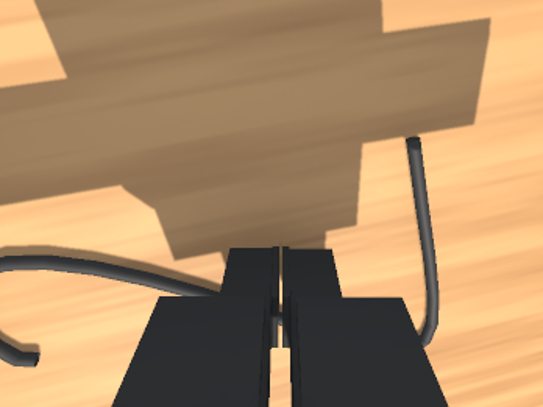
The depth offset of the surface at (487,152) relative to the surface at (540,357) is -0.035 metres.
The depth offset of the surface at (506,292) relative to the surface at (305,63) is 0.036 metres.
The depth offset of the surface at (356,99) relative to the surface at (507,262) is -0.027 metres.
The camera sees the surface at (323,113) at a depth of 0.087 metres.
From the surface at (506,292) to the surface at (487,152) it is 0.049 metres.
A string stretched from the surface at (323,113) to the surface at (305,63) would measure 0.012 metres.
